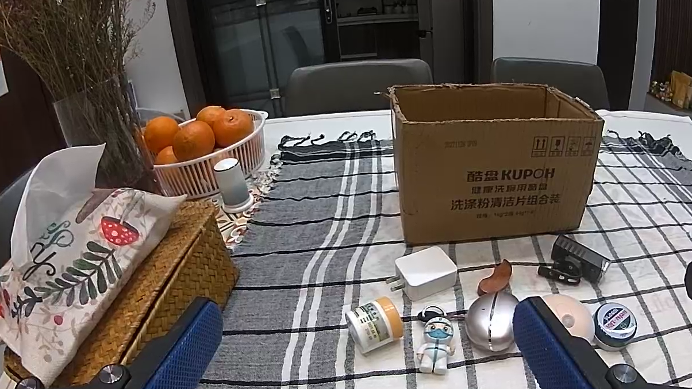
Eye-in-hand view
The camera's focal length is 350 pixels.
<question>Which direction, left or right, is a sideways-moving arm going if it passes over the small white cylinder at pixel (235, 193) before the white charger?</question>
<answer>Right.</answer>
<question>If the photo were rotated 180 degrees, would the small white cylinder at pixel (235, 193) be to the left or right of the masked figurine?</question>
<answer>Right.</answer>
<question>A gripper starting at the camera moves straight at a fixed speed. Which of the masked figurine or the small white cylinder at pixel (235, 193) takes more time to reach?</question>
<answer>The small white cylinder.</answer>
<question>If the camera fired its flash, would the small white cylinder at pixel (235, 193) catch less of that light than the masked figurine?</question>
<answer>Yes.</answer>
